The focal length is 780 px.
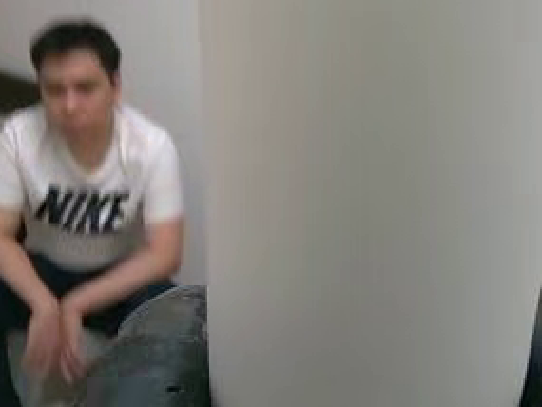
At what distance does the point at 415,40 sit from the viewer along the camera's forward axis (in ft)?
0.18

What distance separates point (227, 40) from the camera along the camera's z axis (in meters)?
0.06

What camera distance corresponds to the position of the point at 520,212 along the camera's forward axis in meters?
0.06

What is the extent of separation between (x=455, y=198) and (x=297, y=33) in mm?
18

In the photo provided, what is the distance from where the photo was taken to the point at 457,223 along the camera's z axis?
0.06 m

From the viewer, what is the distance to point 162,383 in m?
0.07

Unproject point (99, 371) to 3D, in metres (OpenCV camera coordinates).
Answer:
(-0.018, 0.018, 0.082)

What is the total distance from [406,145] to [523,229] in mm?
12

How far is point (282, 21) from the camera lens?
60mm

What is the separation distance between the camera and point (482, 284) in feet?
0.20

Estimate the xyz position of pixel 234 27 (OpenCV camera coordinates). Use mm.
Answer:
(-3, -14, 62)

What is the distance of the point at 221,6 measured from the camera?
0.06 metres
